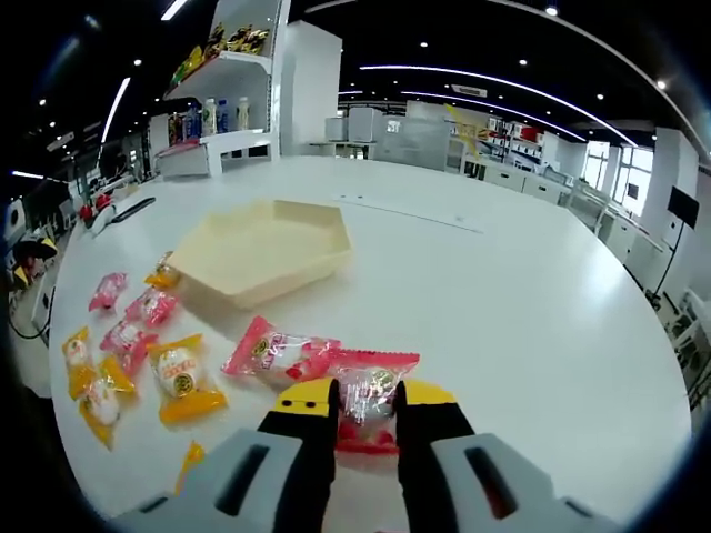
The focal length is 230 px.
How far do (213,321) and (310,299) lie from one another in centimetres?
9.0

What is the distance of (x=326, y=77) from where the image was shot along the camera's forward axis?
2410 mm

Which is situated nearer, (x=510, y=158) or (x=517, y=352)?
(x=517, y=352)

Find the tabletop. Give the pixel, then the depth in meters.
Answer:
(533, 311), 0.194 meters

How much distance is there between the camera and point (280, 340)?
0.14m

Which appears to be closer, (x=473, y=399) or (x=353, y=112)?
(x=473, y=399)

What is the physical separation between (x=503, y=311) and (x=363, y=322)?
0.446 feet

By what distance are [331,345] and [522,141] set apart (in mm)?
7058

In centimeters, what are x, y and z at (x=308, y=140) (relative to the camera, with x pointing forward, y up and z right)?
(257.6, 160.3, -71.3)

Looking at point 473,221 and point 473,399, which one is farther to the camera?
point 473,221

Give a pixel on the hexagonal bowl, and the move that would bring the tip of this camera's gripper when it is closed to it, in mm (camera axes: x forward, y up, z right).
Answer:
(261, 253), offset (124, 71, -130)

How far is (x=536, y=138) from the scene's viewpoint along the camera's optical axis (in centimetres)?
448.2

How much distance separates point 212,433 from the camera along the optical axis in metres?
0.09

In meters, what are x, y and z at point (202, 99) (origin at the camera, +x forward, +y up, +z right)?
(0.849, 0.992, -0.955)

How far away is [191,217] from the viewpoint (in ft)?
1.20

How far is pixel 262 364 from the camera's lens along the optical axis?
4.80 inches

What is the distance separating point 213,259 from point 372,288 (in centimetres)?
18.8

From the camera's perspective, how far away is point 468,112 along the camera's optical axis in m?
5.18

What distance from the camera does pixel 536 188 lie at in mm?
1674

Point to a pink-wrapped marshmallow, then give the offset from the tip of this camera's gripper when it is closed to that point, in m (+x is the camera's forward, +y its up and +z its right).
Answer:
(372, 402), offset (-0.033, -0.006, -0.008)
